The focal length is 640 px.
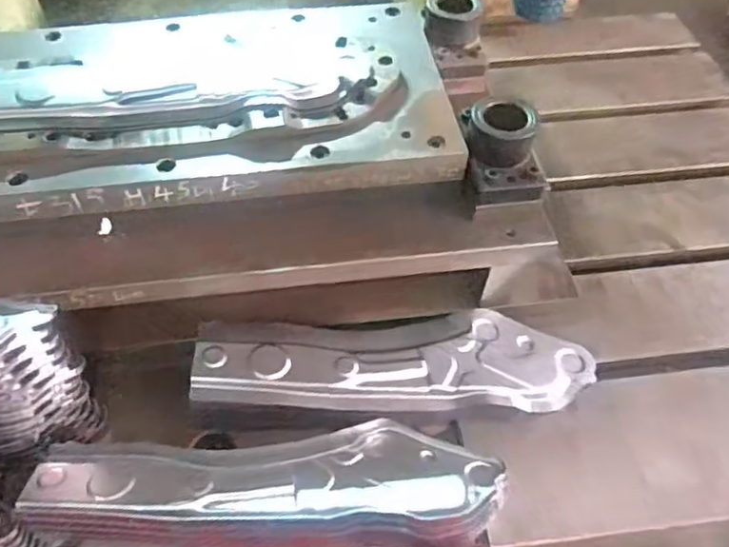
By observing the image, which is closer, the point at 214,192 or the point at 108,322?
the point at 214,192

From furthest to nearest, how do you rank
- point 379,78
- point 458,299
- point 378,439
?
point 458,299 → point 379,78 → point 378,439

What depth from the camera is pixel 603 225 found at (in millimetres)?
939

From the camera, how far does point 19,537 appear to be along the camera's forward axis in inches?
22.85

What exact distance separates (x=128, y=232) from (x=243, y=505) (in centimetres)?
31.0

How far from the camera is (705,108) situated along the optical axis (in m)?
1.091

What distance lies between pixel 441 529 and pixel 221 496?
199 mm

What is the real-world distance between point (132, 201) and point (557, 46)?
32.93 inches

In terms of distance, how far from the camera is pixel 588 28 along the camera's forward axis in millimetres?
1143

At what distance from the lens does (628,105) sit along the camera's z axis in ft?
3.611

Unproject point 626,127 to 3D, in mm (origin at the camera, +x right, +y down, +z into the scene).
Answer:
(429, -242, 1066)

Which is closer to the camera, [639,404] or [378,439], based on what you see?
[378,439]

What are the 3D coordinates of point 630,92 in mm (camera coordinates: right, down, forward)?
(459, -316, 1120)

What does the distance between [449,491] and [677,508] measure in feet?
0.930

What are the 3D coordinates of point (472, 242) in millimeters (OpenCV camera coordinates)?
(120, -37, 723)

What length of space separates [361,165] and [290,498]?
336 millimetres

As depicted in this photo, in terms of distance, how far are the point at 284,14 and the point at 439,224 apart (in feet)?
1.136

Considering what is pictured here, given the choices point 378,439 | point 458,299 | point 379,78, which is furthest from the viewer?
point 458,299

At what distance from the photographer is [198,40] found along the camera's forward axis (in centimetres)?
74.1

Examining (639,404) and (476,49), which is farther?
(476,49)

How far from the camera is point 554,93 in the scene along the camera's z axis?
1.149 metres

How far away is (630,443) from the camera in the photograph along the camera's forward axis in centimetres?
72.8

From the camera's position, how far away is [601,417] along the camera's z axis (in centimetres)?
73.2
